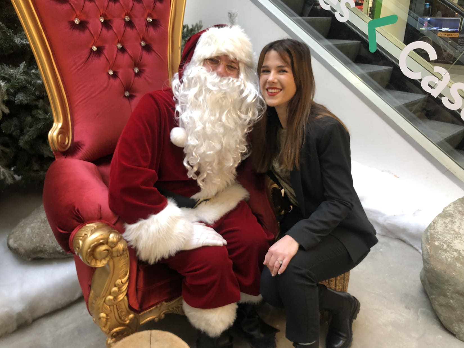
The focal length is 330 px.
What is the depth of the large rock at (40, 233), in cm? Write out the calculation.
Edge pixels: (40, 205), (71, 256)
Actual span ≈ 31.5 cm
Apparent span = √((71 − 40)² + (256 − 205)²) = 60 px
Depth = focal length × actual span ÷ apparent span = 330 × 31.5 ÷ 60 = 173.2 cm
